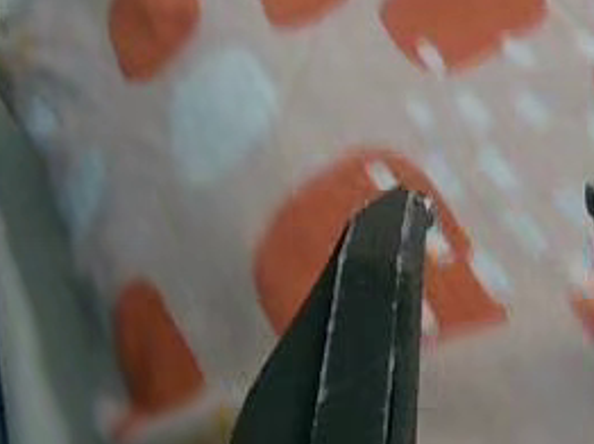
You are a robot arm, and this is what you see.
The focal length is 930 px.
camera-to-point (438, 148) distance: 27.1 cm
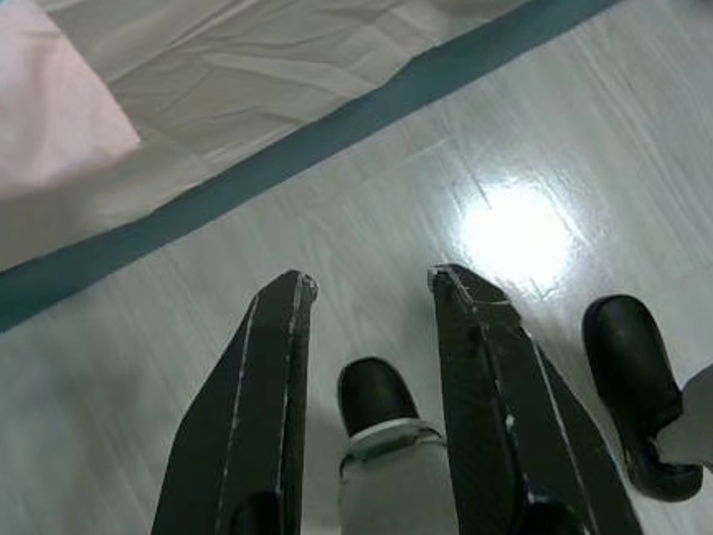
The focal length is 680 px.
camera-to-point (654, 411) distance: 63.6 cm
